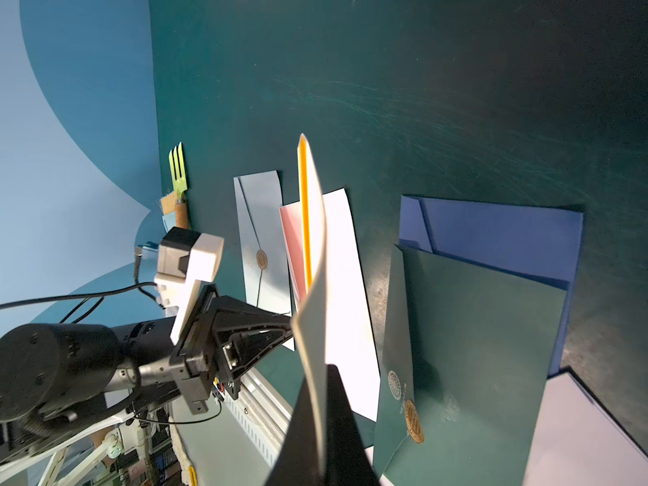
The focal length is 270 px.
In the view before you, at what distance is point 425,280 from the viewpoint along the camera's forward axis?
0.222 metres

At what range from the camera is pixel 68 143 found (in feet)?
1.755

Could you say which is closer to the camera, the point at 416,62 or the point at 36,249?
the point at 416,62

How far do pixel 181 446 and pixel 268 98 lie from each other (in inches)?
37.50

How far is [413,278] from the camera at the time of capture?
229mm

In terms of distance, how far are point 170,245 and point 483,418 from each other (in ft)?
0.867

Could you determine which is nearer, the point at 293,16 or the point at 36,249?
the point at 293,16

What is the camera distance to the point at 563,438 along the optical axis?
0.596 ft

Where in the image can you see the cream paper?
[312,253]

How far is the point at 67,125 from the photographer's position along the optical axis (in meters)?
0.524

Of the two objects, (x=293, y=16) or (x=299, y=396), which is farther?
(x=293, y=16)

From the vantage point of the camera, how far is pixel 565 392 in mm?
176

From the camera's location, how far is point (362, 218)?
25.5 centimetres

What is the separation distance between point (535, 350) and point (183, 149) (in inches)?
22.86

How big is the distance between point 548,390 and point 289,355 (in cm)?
27.5

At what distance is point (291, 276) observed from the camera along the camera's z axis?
1.116 ft

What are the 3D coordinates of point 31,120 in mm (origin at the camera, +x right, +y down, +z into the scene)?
(-564, -220, 488)

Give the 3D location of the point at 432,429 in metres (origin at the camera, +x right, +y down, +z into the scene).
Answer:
(0.091, 0.146, 0.243)
